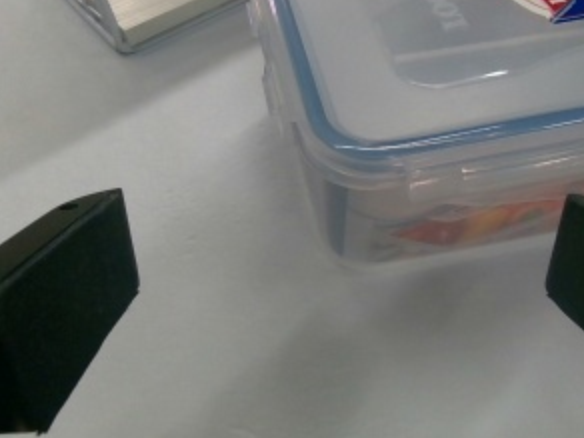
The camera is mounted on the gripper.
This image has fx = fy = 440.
Please report how much more distance separates the camera from pixel column 277, row 143 than from pixel column 575, row 417. Reply in plain English.
The gap is 7.2 centimetres.
Camera-to-pixel column 457, row 277 range? Reply in plain English.
I'd estimate 15.3 centimetres.
What's the depth of pixel column 147, row 375 in this frame? Reply in plain English.
14.3 centimetres from the camera.
What depth does the camera see pixel column 167, row 289 at? Reply in plain English.
Somewhere near 16.0 centimetres.
What distance is pixel column 353, row 177 from the camera at? Reply in plain English.
It's 10.9 centimetres away.
Pixel column 21, row 53 — depth? Reply in plain English.
Approximately 25.1 centimetres.
Distance of pixel column 277, row 143 relative to pixel column 353, row 177? Reply in plain English.
About 9.4 centimetres, straight-line.
Please give distance of pixel column 147, row 375 from pixel column 21, row 53. Reply in plain English.
Somewhere around 20.9 centimetres.
